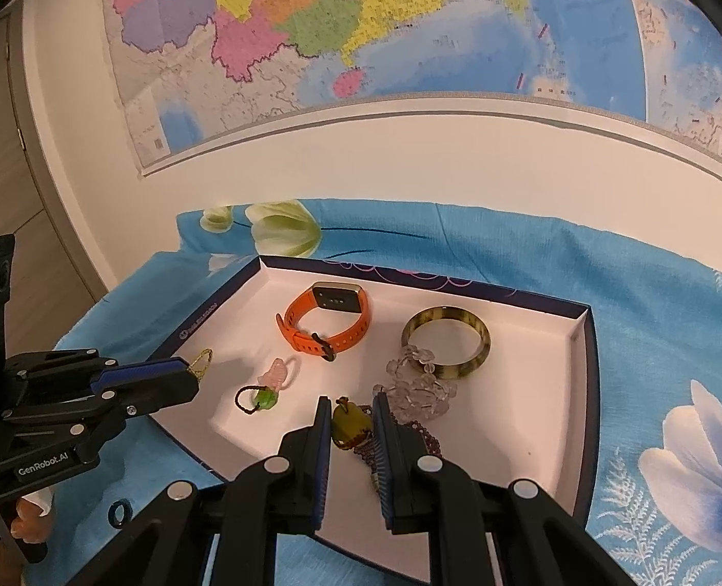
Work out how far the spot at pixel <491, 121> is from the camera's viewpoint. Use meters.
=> roughly 0.229 m
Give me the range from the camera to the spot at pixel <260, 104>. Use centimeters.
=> roughly 31.5 cm
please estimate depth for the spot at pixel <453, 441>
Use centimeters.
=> roughly 15.3 cm
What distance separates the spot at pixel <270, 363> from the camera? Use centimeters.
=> roughly 22.2 cm
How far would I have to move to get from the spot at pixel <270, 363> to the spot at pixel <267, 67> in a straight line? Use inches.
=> roughly 12.5 in
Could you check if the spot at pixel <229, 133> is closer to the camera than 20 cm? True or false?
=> false
